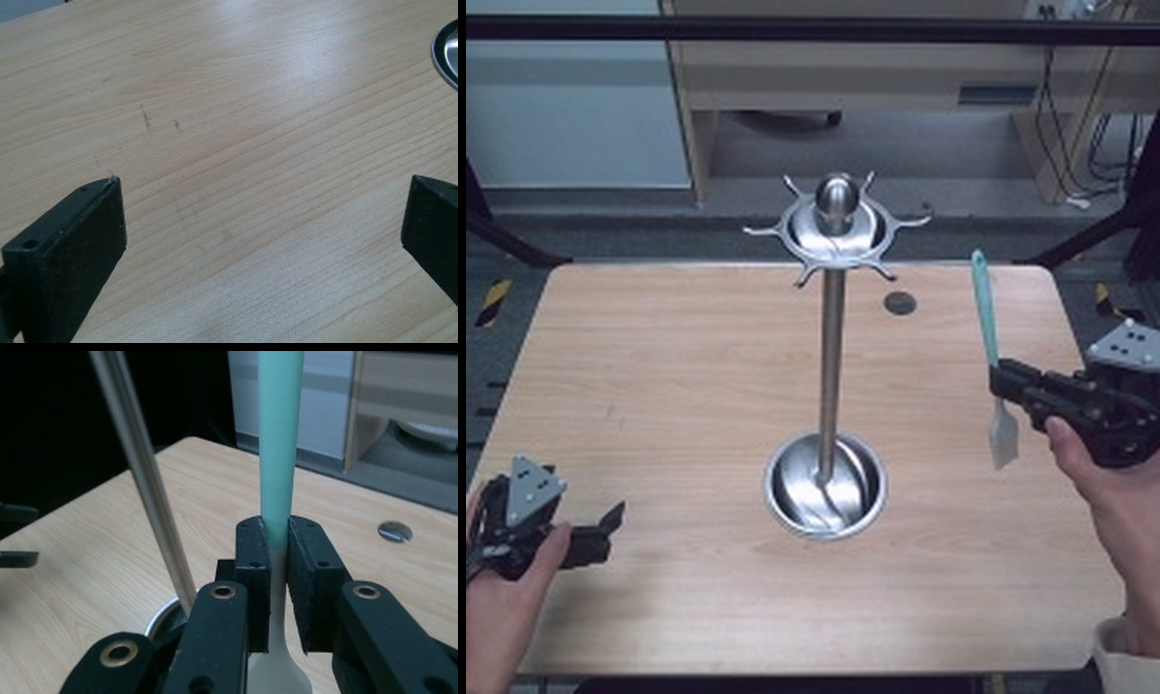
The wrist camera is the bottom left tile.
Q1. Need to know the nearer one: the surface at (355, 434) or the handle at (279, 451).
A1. The handle at (279, 451) sits closer.

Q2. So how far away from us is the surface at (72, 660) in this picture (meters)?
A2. I'd estimate 0.377 meters.

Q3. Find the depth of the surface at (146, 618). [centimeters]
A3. It's roughly 40.7 centimeters from the lens.

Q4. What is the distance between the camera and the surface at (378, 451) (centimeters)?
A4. It's roughly 174.7 centimeters from the lens.

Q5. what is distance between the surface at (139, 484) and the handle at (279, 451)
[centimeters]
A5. Best guess: 15.7 centimeters.

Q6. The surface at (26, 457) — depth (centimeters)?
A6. 125.6 centimeters, roughly.

